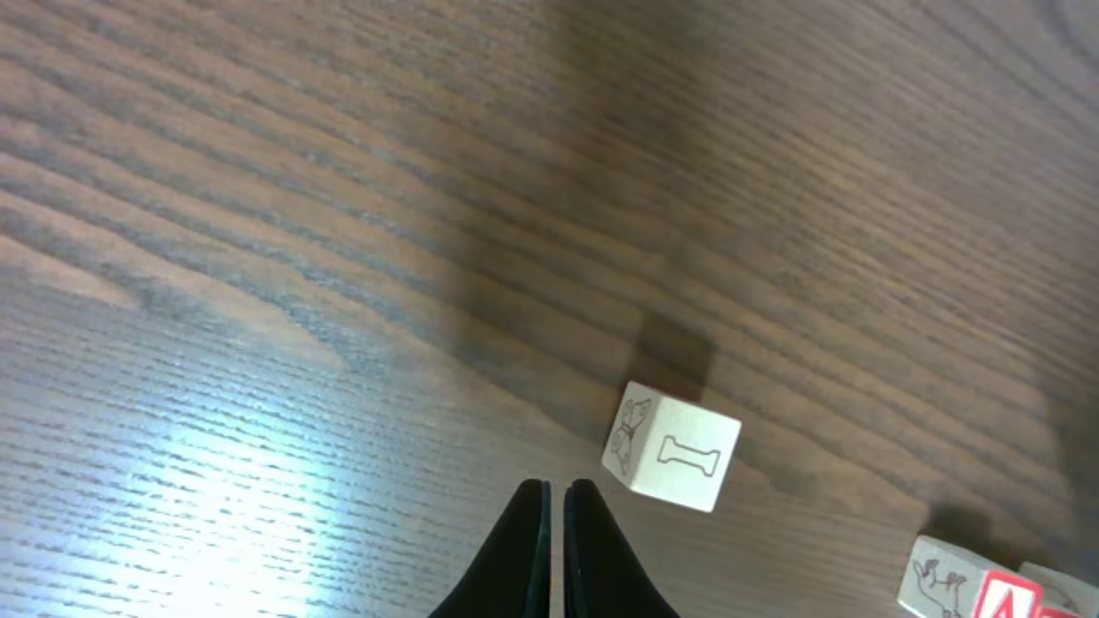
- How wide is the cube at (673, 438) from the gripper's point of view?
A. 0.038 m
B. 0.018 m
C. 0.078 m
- A
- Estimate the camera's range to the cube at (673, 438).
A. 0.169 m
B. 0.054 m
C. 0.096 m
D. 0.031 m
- A
